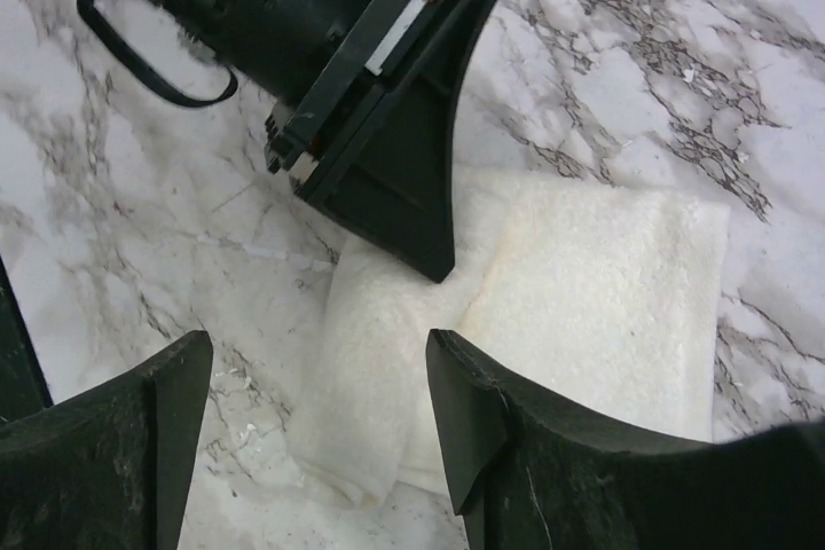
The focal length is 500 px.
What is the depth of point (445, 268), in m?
0.22
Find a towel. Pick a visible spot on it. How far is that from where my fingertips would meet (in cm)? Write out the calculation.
Where the fingertips would meet: pixel (320, 339), depth ≈ 14.9 cm
Towel: pixel (580, 291), depth ≈ 25.5 cm
Ahead = object depth - fingertip depth = 25.5 - 14.9 = 10.6 cm
Right of the fingertips ≈ 12.9 cm
Down from the fingertips ≈ -1.2 cm
Distance = √(ahead² + right² + down²) = √(10.6² + 12.9² + (-1.2)²) = 16.7 cm
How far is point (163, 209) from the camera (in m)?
0.29
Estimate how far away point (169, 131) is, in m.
0.30
